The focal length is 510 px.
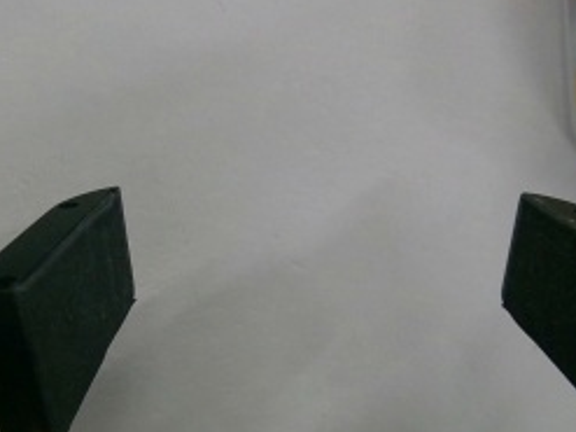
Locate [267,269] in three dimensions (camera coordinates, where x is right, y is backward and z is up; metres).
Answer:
(-0.006, -0.133, -0.014)

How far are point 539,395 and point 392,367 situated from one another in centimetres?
4.1

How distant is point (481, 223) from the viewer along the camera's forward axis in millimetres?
155

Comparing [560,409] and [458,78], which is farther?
[458,78]

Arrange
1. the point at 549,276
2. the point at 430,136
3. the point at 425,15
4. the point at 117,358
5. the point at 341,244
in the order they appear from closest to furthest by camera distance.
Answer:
the point at 549,276 → the point at 117,358 → the point at 341,244 → the point at 430,136 → the point at 425,15

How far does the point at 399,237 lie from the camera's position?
14.7cm

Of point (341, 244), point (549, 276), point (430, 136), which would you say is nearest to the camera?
point (549, 276)

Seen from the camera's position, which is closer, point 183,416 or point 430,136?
point 183,416

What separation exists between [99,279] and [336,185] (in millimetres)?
81

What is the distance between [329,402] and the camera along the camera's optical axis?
121 mm

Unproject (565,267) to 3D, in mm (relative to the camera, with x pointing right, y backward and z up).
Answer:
(49, -90, -9)

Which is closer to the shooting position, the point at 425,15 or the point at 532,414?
the point at 532,414

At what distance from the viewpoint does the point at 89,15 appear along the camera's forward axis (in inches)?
6.32

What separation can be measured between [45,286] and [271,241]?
0.237ft

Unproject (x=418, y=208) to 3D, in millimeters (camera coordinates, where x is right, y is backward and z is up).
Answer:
(39, -152, 2)

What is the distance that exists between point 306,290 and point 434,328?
3.6 cm

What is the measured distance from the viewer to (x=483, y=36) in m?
0.194

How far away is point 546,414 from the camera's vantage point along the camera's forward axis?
5.13 inches

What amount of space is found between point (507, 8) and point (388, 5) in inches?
2.07

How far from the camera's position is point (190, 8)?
17.1 centimetres

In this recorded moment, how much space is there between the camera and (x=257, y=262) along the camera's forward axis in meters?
0.134

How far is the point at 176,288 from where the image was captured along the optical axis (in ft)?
0.414

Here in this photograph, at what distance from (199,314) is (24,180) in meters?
0.058
